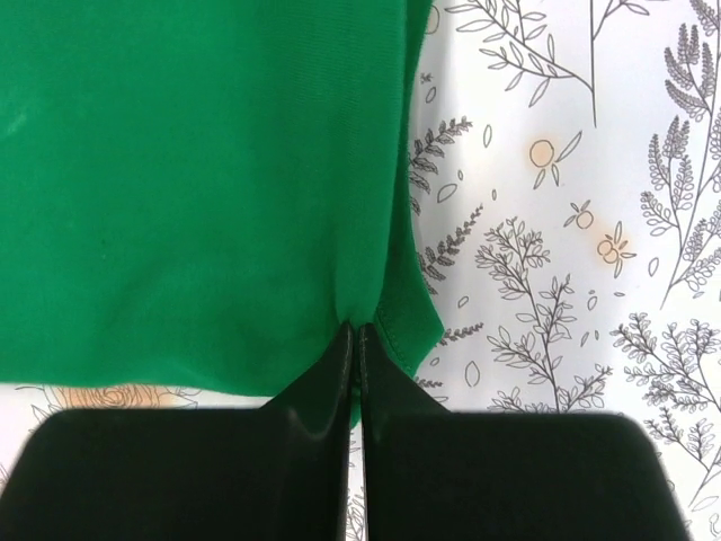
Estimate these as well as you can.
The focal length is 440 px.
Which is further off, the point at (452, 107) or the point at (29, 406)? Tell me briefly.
I'd go with the point at (29, 406).
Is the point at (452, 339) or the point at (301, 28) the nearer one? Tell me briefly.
That would be the point at (301, 28).
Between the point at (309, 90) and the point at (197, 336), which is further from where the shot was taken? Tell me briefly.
The farther one is the point at (197, 336).
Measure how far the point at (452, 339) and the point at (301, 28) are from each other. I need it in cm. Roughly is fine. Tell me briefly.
Best guess: 12 cm.
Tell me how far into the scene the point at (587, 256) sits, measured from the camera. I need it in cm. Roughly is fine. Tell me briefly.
Roughly 15 cm.
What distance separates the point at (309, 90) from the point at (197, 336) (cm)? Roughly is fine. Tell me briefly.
Straight line: 9 cm.
